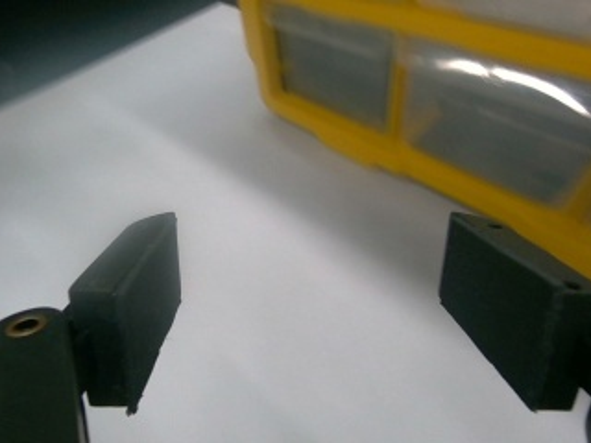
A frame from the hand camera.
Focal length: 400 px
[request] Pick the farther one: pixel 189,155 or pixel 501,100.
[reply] pixel 189,155
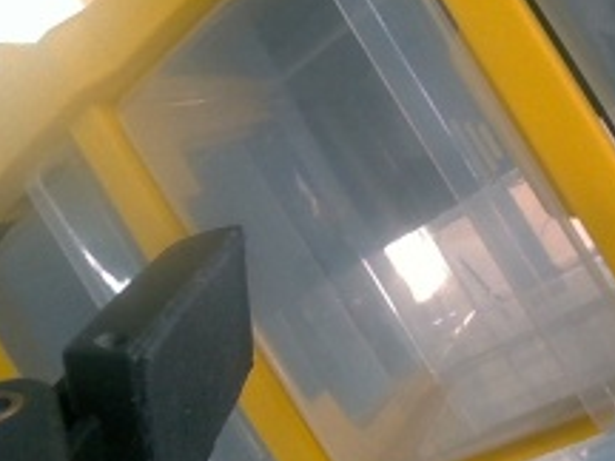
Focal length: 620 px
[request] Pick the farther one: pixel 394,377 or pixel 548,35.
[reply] pixel 394,377
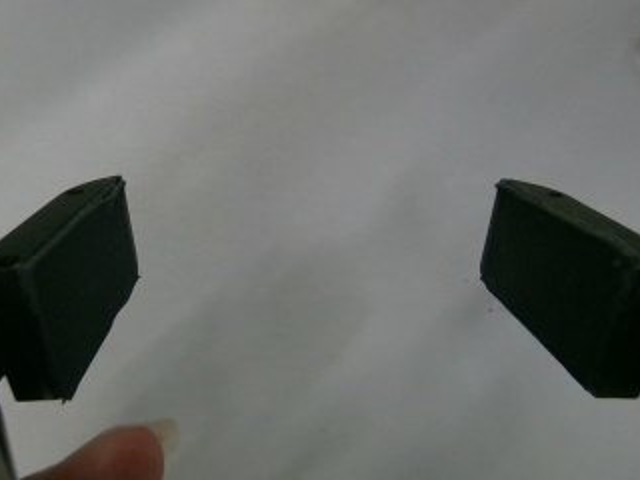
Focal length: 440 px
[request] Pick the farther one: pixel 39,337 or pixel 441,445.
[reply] pixel 441,445
